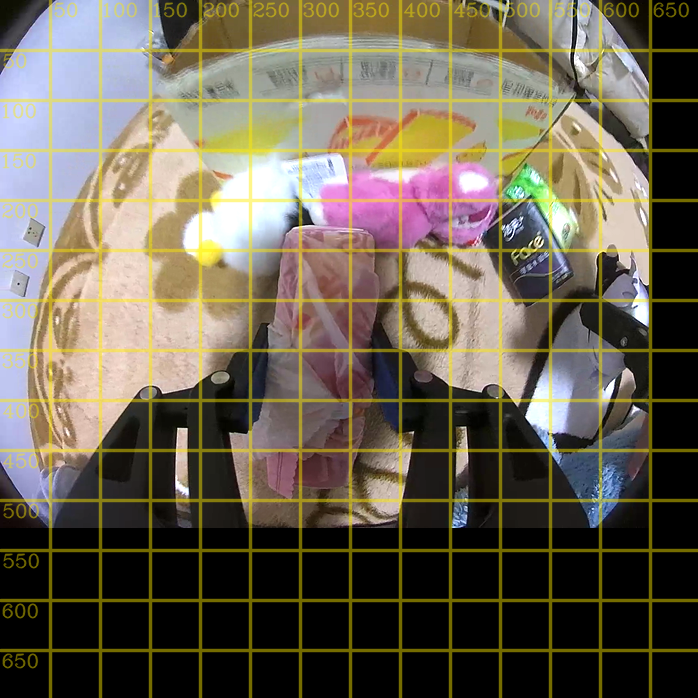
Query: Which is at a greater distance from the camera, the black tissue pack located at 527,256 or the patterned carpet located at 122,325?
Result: the patterned carpet
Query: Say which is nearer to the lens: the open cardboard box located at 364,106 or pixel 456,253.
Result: The nearer one is the open cardboard box located at 364,106.
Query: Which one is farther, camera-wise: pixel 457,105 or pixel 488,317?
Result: Pixel 488,317 is farther.
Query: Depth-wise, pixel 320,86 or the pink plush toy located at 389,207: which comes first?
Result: The closer one is pixel 320,86.
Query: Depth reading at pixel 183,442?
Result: Depth: 11.3 cm.
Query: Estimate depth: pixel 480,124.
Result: It's 11.3 cm away.
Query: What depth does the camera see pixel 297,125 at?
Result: 11.2 cm, roughly.
